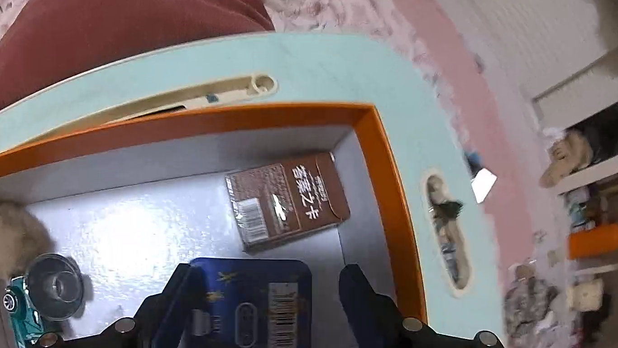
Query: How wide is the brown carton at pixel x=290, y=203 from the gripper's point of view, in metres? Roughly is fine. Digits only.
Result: 0.04
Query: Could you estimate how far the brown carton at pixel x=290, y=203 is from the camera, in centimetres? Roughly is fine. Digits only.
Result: 15
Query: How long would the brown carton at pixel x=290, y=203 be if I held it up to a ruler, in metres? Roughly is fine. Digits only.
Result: 0.06
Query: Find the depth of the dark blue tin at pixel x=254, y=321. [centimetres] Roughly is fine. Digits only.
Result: 14
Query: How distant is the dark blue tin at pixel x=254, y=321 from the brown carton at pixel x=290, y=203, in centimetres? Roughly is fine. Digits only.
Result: 7
